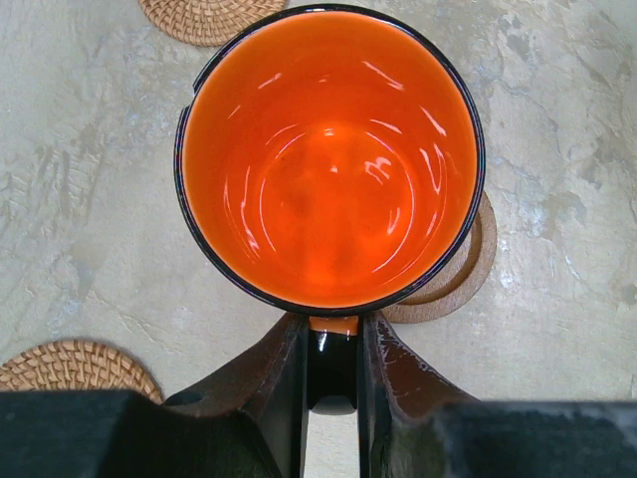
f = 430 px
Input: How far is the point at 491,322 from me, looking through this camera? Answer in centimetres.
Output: It's 24.5cm away.
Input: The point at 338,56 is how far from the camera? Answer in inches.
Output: It's 5.1in away.
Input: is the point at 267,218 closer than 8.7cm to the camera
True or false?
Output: False.
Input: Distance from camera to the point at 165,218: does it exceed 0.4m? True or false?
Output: False.
